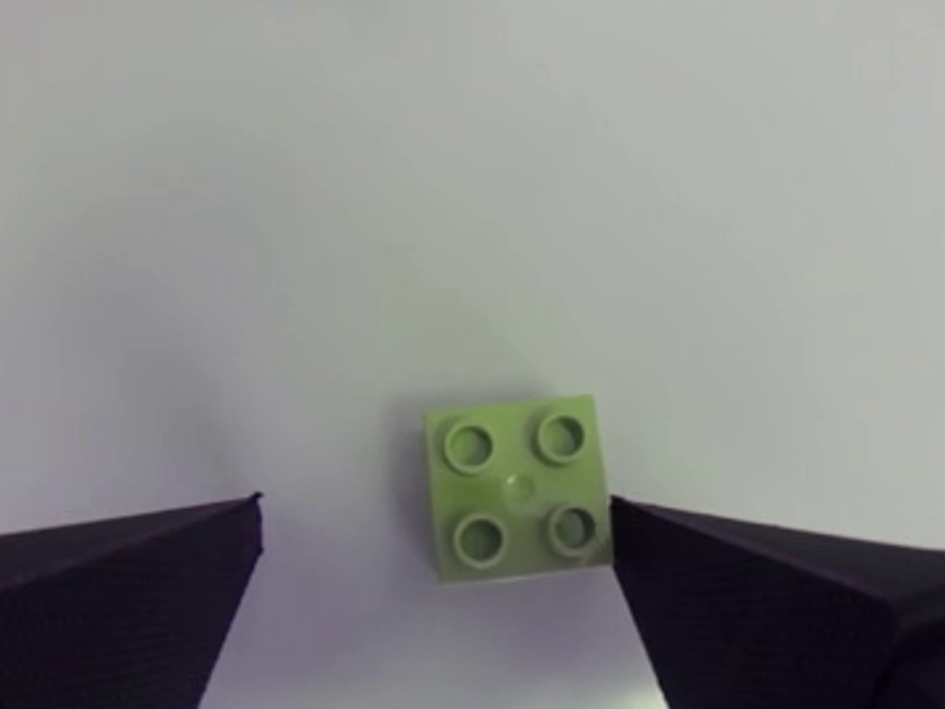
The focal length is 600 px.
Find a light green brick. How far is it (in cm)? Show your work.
Location: (520, 488)
Opposite edges: (427, 497), (604, 481)
Size in the image = sqrt((604 - 427)**2 + (497 - 481)**2) = 178 px
Real size ~ 3.2 cm
Distance = focal length * real size / size in the image = 600 * 3.2 / 178 = 10.8 cm
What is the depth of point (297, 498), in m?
0.12
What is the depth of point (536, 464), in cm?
10.7
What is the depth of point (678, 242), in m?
0.14
